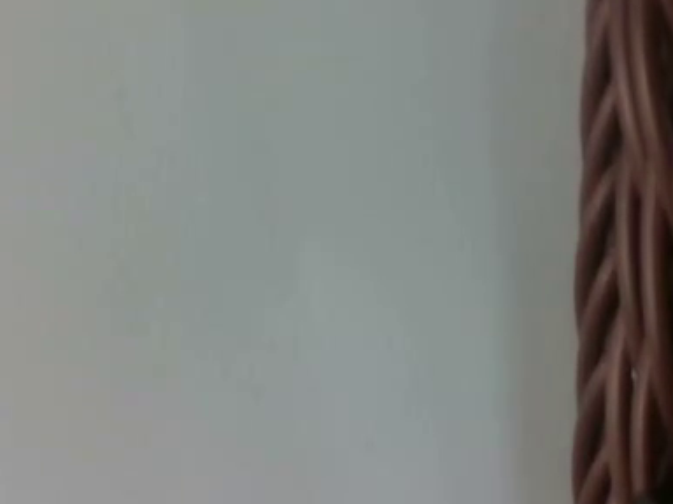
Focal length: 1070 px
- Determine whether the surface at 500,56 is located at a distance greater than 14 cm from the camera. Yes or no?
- yes
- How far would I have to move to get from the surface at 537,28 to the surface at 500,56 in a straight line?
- 1.2 cm
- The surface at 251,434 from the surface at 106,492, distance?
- 3.7 cm
